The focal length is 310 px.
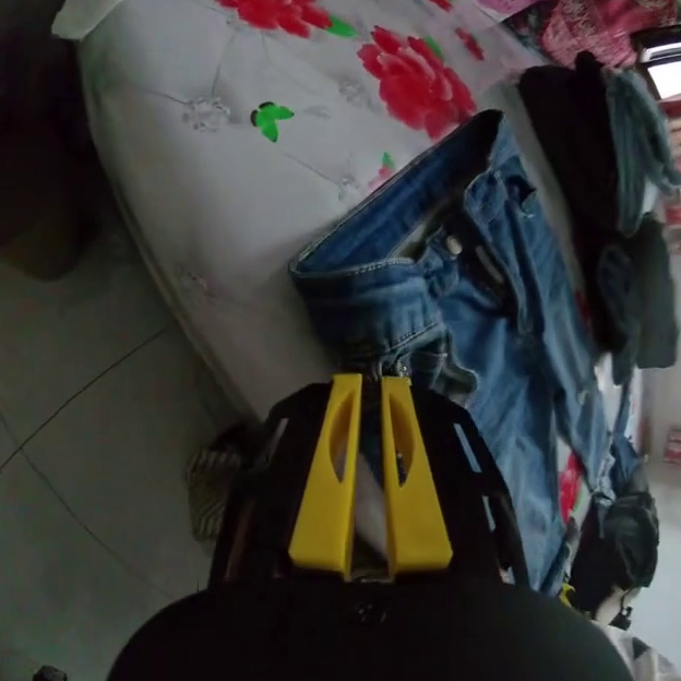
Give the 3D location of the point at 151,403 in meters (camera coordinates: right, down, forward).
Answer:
(-0.575, 0.173, 0.822)

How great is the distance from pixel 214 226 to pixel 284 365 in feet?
0.33

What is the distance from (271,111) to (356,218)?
0.10m

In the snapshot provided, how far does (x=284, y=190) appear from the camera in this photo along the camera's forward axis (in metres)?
0.20

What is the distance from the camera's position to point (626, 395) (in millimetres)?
866

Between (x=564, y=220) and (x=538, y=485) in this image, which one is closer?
(x=538, y=485)

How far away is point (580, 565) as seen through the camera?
50.2cm

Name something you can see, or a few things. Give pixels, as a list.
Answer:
- floral bed (210, 116)
- jeans (461, 301)

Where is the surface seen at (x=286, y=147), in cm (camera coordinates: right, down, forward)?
(-4.1, -13.8, 19.7)

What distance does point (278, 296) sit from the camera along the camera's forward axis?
7.76 inches

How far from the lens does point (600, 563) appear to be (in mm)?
464

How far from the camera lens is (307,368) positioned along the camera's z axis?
0.21m

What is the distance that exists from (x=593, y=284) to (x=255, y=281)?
0.72 meters

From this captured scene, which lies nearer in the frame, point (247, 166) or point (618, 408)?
point (247, 166)

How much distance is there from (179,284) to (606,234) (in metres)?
0.78

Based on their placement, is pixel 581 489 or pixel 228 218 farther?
pixel 581 489

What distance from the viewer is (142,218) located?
0.19m

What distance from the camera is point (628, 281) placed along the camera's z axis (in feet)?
1.54
